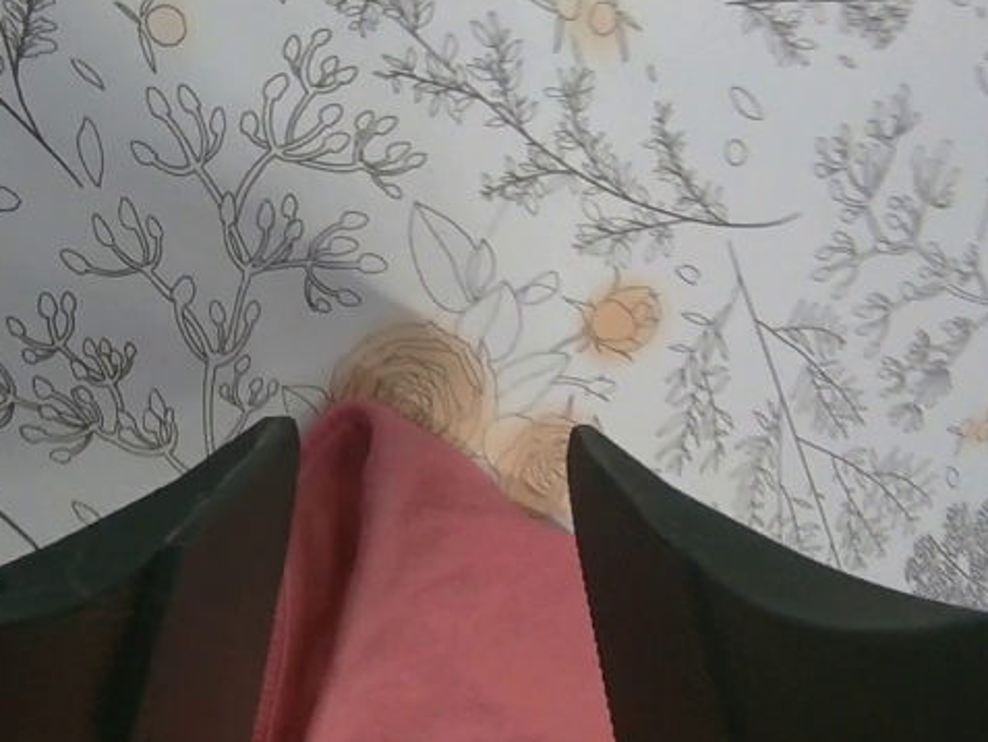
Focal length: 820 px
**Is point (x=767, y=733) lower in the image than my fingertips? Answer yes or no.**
yes

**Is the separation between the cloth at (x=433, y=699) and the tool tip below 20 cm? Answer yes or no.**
yes

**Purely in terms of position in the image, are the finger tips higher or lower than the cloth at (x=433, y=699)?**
higher

